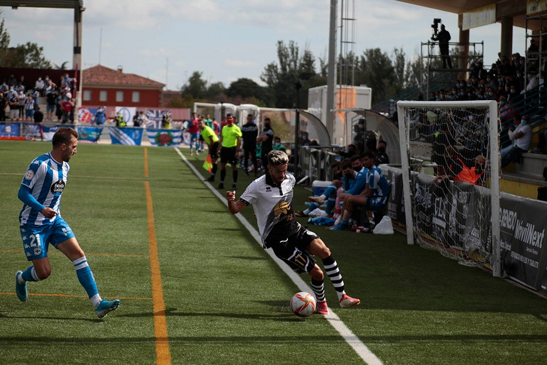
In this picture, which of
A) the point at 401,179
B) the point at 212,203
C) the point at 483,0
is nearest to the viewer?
the point at 401,179

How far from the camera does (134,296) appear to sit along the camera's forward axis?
26.0 ft

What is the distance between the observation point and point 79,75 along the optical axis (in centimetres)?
5416

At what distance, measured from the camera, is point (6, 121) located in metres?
44.3

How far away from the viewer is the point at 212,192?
20.0 metres

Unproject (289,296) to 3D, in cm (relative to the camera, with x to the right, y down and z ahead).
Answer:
(18, 129, 827)

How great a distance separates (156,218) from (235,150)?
6.77 metres

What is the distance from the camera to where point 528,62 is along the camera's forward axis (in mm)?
23359

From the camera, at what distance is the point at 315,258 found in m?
11.1

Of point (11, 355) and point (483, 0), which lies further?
point (483, 0)

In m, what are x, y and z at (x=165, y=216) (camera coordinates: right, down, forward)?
(-2.18, 0.68, 14.80)

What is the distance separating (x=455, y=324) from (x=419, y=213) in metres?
5.85

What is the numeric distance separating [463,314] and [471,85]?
69.5 feet

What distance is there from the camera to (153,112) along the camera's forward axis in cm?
6825

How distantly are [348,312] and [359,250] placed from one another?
13.5ft

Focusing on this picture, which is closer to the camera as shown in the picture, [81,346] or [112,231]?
[81,346]

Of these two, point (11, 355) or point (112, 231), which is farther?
point (112, 231)

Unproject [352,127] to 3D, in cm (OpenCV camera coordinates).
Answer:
(288, -199, 2670)

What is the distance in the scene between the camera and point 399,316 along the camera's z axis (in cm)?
759

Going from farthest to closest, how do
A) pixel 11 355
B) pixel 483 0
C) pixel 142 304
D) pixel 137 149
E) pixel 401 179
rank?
pixel 137 149
pixel 483 0
pixel 401 179
pixel 142 304
pixel 11 355

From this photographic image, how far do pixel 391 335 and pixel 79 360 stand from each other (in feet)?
9.32

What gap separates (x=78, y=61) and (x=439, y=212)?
4562cm

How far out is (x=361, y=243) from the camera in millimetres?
12422
